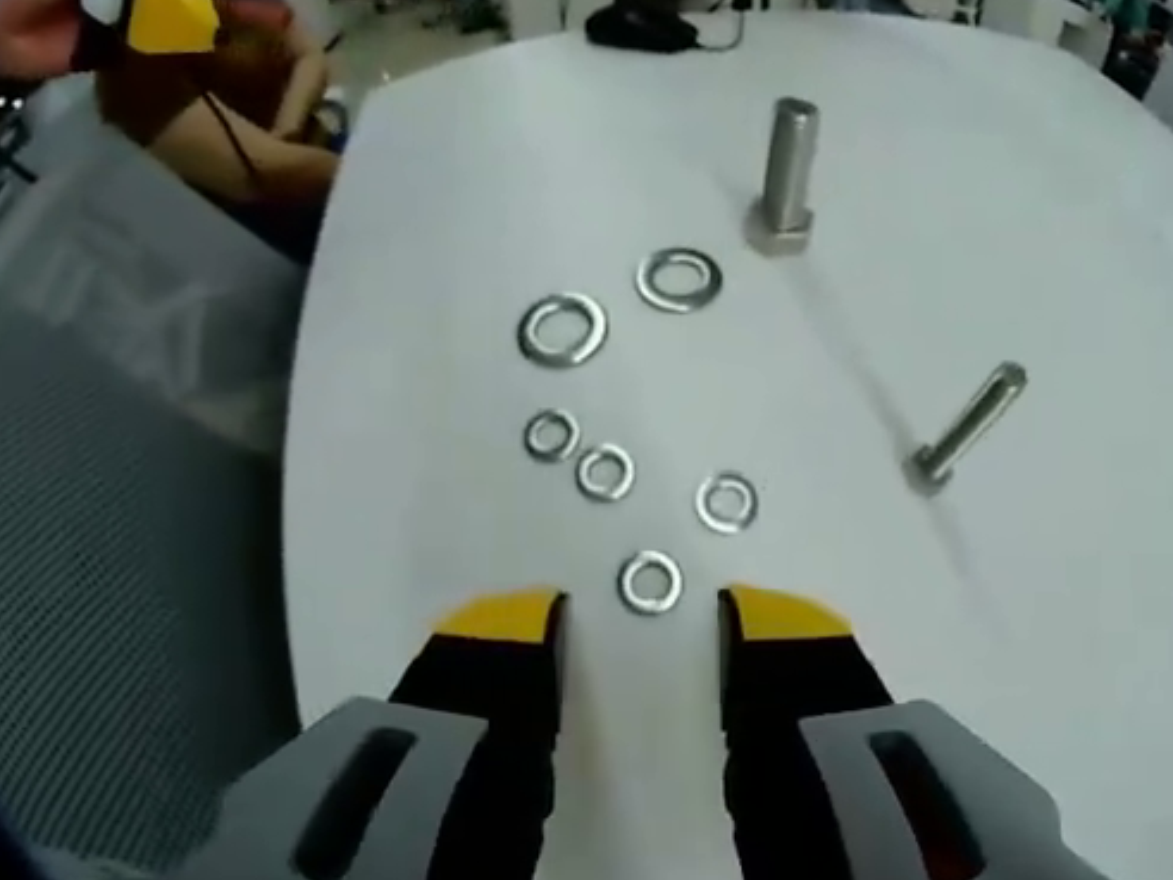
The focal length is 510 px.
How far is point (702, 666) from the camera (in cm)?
12.4
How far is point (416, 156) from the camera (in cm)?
30.4
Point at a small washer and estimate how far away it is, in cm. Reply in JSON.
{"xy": [647, 561], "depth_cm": 14.3}
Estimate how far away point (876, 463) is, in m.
0.154
